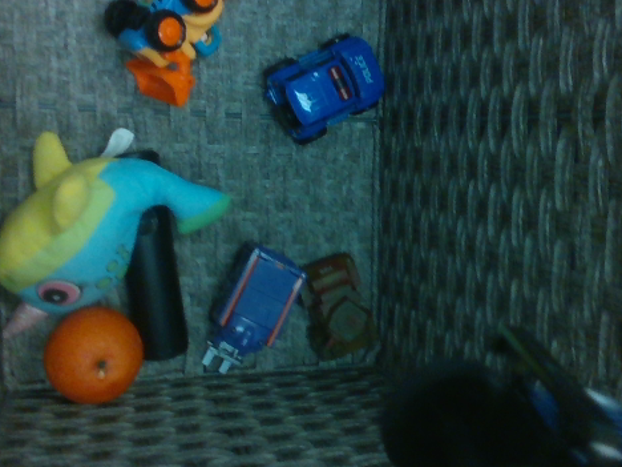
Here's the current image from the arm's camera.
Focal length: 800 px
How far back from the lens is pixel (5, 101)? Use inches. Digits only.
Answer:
22.8
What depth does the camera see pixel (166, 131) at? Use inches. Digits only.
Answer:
24.1
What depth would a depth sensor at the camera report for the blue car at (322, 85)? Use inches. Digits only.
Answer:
23.5
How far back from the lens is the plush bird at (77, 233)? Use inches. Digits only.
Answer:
21.4
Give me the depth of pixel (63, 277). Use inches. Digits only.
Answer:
21.8
